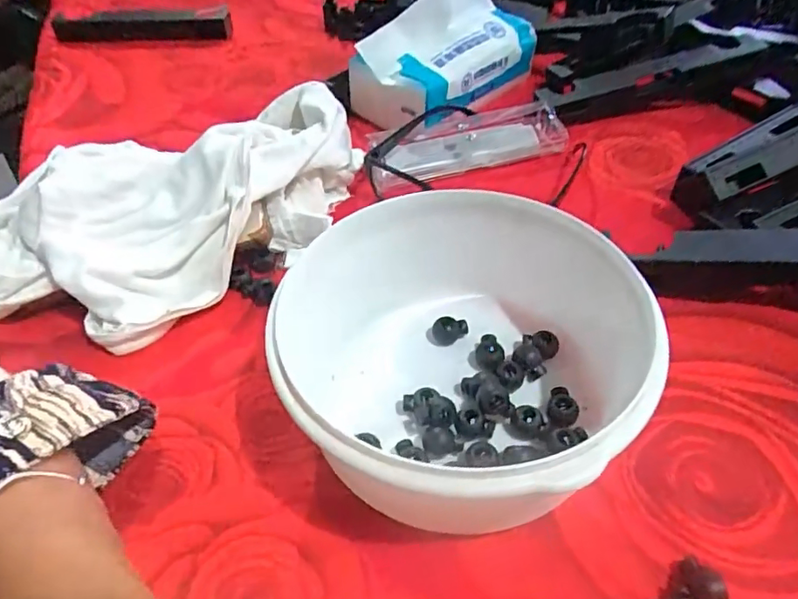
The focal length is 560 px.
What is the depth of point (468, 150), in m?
0.434
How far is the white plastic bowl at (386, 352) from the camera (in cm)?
26.5
